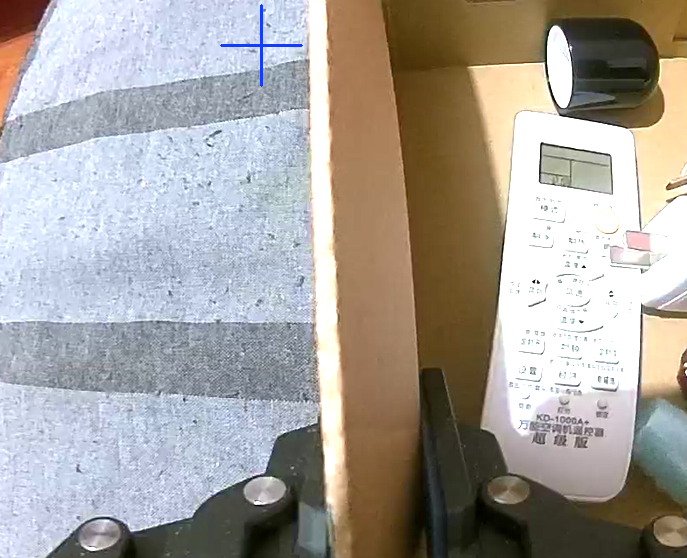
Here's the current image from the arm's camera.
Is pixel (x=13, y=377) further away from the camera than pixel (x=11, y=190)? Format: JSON {"value": false}
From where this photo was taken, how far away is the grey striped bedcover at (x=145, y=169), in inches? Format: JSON {"value_in": 8.6}
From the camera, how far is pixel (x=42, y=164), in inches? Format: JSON {"value_in": 9.2}
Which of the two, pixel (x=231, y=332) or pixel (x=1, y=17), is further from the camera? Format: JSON {"value": "pixel (x=1, y=17)"}
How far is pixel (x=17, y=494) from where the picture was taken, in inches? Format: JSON {"value_in": 7.2}
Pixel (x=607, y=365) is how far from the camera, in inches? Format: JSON {"value_in": 5.8}
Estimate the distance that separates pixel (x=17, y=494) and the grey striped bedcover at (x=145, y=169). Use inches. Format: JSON {"value_in": 5.9}
